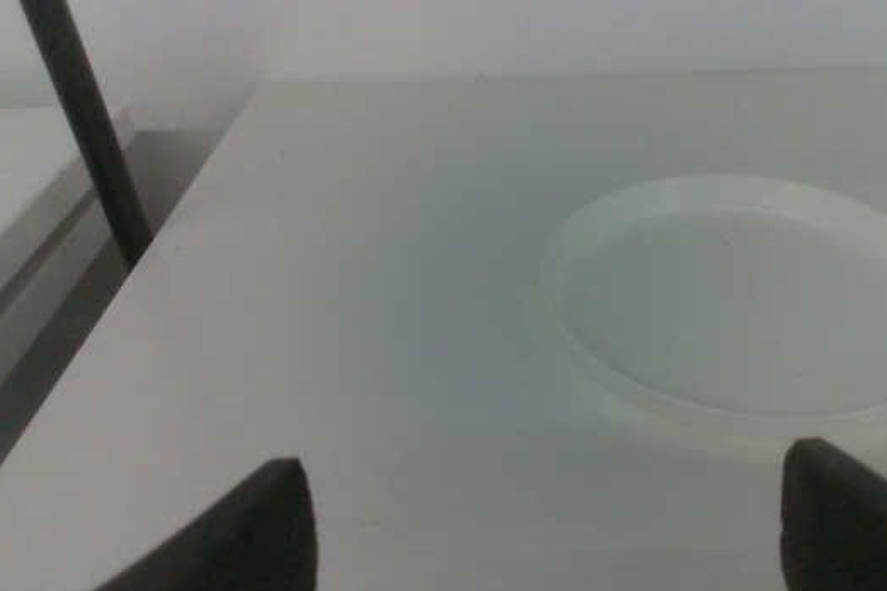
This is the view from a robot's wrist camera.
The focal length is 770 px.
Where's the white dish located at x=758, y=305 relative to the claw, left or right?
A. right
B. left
A.
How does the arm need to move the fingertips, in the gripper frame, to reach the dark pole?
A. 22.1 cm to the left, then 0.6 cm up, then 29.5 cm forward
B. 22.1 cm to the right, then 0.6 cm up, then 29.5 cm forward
A.
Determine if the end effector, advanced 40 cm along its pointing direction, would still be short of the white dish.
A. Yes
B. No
B.
